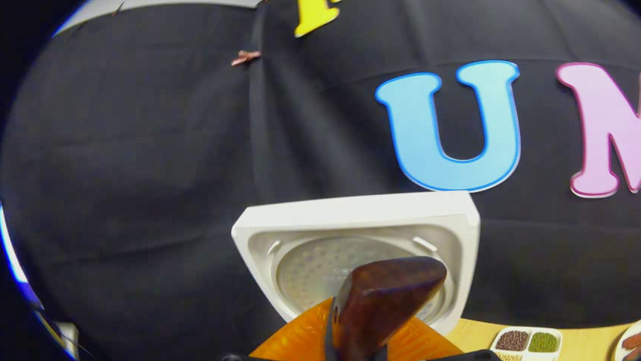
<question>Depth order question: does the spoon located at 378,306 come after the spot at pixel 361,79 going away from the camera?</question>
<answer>No.</answer>
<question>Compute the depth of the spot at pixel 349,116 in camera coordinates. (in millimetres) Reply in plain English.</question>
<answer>The camera sees the spot at pixel 349,116 at a depth of 555 millimetres.</answer>
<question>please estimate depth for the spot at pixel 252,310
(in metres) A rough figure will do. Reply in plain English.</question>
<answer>From where the picture was taken, the spot at pixel 252,310 is about 0.91 metres away.</answer>
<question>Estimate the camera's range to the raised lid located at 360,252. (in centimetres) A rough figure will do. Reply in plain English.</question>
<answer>Relative to the camera, the raised lid located at 360,252 sits at a depth of 18 centimetres.</answer>
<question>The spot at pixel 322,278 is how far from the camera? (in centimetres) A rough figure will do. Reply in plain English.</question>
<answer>The depth of the spot at pixel 322,278 is 20 centimetres.</answer>
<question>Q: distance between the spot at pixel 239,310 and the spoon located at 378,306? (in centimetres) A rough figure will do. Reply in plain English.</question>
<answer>The distance of the spot at pixel 239,310 from the spoon located at 378,306 is about 109 centimetres.</answer>
